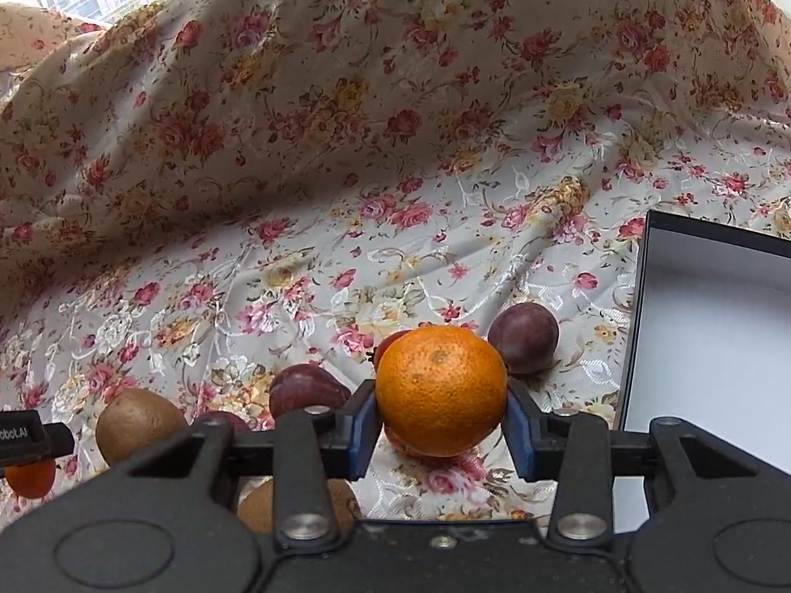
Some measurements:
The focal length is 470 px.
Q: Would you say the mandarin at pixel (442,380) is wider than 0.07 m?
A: no
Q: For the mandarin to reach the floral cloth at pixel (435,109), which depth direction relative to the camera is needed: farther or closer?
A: farther
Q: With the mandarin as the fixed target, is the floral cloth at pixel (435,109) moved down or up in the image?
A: down
